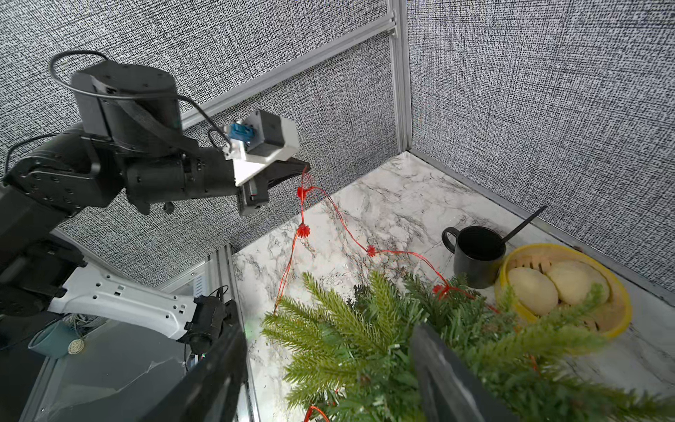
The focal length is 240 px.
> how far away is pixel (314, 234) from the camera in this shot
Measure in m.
0.738 meters
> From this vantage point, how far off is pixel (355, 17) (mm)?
646 millimeters
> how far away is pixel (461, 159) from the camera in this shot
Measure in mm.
723 millimeters
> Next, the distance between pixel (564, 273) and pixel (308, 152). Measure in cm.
67.2 centimeters
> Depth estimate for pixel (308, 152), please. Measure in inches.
31.1 inches
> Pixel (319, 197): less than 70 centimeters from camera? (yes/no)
no
